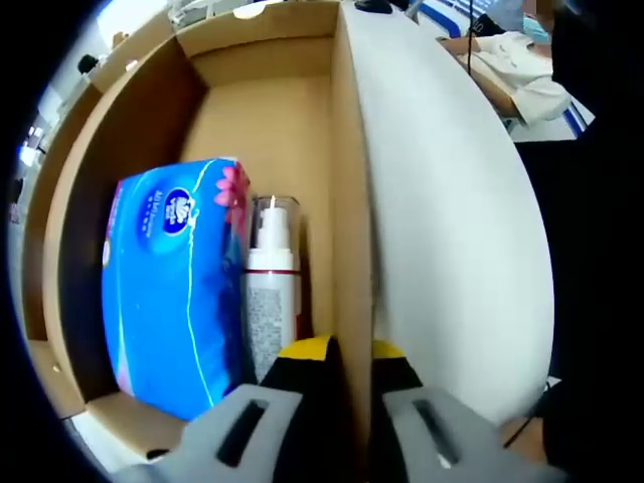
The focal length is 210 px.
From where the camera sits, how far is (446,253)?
0.144 metres

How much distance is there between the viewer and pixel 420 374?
12.3 centimetres

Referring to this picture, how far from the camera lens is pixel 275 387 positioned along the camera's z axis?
0.059 metres

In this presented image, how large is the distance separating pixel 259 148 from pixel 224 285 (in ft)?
0.383

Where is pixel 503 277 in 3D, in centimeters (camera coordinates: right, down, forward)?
(15.3, 3.3, 14.5)

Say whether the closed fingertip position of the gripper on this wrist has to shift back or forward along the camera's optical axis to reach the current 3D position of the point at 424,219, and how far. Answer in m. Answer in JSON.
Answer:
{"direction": "forward", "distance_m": 0.025}

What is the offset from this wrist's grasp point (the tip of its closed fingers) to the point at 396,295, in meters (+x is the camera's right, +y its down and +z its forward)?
(0.045, -0.014, 0.011)

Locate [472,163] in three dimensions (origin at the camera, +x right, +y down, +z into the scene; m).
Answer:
(0.137, -0.076, 0.168)

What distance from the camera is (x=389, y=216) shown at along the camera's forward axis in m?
0.147

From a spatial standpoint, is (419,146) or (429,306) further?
(419,146)

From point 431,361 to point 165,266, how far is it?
173 mm

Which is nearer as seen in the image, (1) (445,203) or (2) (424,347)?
(2) (424,347)

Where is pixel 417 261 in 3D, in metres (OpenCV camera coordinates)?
(0.058, 0.014, 0.141)

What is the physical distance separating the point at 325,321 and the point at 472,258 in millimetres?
125

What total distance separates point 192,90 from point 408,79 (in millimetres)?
250

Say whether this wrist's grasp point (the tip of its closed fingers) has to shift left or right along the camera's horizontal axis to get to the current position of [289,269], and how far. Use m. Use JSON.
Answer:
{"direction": "left", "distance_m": 0.020}

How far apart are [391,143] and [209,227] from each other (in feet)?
0.501

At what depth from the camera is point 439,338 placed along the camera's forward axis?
5.10 inches

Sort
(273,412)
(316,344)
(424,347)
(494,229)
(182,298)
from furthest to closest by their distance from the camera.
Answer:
(494,229), (424,347), (316,344), (182,298), (273,412)

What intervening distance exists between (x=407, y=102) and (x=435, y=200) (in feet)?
0.383

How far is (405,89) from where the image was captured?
185 mm

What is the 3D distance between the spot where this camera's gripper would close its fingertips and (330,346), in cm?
2.8

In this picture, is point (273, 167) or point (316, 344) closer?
point (316, 344)

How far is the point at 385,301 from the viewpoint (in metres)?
0.133

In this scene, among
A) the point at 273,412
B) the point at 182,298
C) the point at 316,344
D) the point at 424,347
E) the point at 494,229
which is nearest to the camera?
the point at 273,412

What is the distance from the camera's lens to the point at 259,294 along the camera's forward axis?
9.8cm

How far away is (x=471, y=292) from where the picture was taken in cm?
13.9
